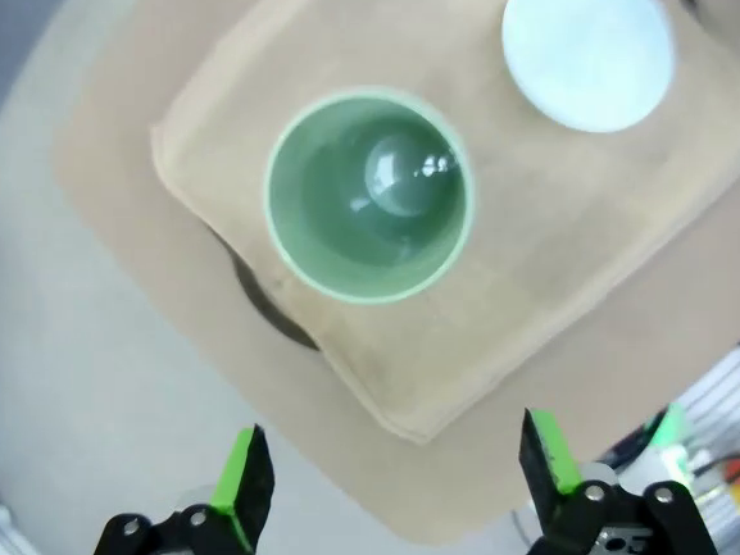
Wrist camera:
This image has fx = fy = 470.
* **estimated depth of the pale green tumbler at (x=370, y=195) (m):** 0.343
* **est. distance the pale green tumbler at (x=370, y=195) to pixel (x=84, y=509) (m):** 2.613
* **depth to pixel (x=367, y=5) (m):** 0.304
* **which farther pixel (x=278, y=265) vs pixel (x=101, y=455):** pixel (x=101, y=455)
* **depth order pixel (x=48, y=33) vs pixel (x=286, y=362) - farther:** pixel (x=48, y=33)
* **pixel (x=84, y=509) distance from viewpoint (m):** 1.976
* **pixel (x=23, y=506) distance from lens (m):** 2.171
